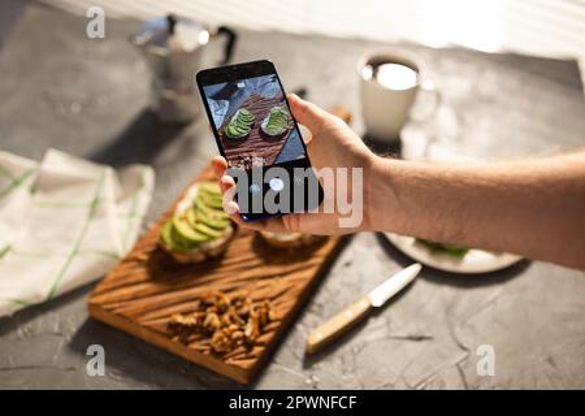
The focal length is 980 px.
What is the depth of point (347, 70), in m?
1.44
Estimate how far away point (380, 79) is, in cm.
124.6
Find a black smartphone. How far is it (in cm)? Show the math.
Location: (259, 139)
Endpoints: (228, 65), (290, 212)
Apparent span = √((290 - 228)² + (212 - 65)²) = 160 px
Actual span ≈ 16.6 cm
Distance = focal length · actual span / apparent span = 980 · 16.6 / 160 = 101.7 cm
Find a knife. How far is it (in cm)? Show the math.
Location: (360, 308)
Endpoints: (307, 347), (420, 265)
Apparent span = √((420 - 307)² + (347 - 265)²) = 140 px
Actual span ≈ 15.2 cm
Distance = focal length · actual span / apparent span = 980 · 15.2 / 140 = 106.4 cm
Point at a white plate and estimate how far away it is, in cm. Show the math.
Location: (453, 261)
Endpoints: (384, 234), (519, 260)
Apparent span = √((519 - 384)² + (260 - 234)²) = 137 px
Actual span ≈ 15.8 cm
Distance = focal length · actual span / apparent span = 980 · 15.8 / 137 = 113.0 cm
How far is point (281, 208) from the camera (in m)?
0.99
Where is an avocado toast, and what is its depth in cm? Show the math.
Location: (198, 225)
Endpoints: (180, 261), (217, 186)
Apparent span = √((217 - 180)² + (261 - 186)²) = 84 px
Actual span ≈ 9.6 cm
Distance = focal length · actual span / apparent span = 980 · 9.6 / 84 = 112.0 cm
